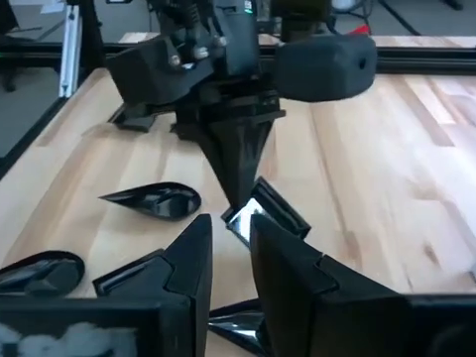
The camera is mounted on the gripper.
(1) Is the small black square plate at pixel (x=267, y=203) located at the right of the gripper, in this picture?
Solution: yes
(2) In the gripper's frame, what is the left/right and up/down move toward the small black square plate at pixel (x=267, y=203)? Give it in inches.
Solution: Shift 1.4in right and 2.2in down.
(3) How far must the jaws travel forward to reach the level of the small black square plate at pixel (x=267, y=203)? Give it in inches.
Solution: I'd say 5.5in.
